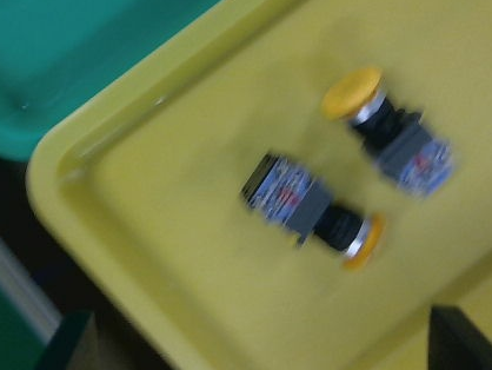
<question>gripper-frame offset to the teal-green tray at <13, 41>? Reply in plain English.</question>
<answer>The hand-frame displacement from the fingertips to the teal-green tray at <13, 41> is 12.5 cm to the left, 9.1 cm up and 14.8 cm forward.</answer>
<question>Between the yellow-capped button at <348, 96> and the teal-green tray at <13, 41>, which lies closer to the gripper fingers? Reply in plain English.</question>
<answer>If you compare the yellow-capped button at <348, 96> and the teal-green tray at <13, 41>, the one nearest the gripper jaws is the yellow-capped button.</answer>
